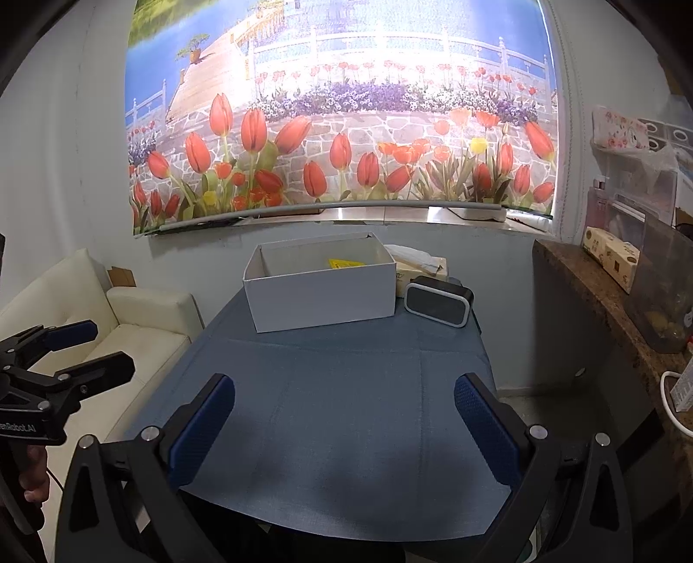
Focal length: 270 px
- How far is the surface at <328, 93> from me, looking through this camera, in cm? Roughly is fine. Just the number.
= 53
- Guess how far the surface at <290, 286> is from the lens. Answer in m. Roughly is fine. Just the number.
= 0.48
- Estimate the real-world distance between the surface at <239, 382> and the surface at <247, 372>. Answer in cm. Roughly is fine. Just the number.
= 3
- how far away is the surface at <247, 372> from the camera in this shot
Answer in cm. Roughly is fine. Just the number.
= 43
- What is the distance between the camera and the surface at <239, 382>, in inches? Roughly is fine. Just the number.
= 16
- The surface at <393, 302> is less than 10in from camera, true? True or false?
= false
